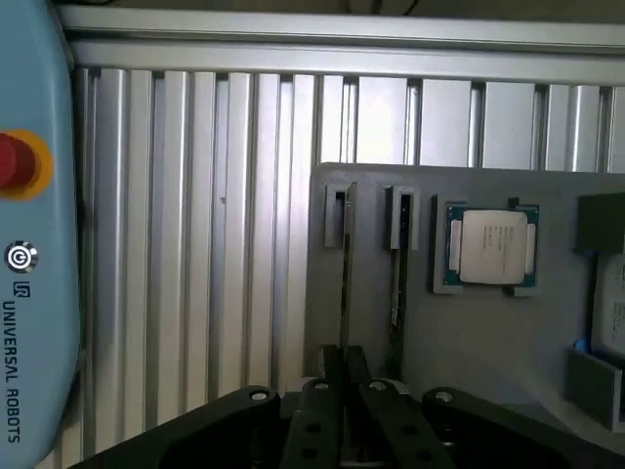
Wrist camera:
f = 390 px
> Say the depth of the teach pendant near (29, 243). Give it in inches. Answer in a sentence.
Seen from the camera, the teach pendant near (29, 243) lies at a depth of 8.1 inches.
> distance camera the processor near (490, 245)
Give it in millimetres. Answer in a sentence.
From the lens, the processor near (490, 245) is about 217 millimetres away.
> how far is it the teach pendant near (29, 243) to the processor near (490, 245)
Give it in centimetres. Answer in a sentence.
The Euclidean distance from the teach pendant near (29, 243) to the processor near (490, 245) measures 25.4 centimetres.
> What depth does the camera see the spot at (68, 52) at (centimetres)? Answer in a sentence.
Seen from the camera, the spot at (68, 52) lies at a depth of 21.7 centimetres.
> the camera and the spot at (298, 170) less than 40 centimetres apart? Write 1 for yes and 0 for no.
1
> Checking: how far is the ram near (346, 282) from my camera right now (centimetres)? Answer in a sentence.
Looking through the camera, the ram near (346, 282) is about 23.1 centimetres away.
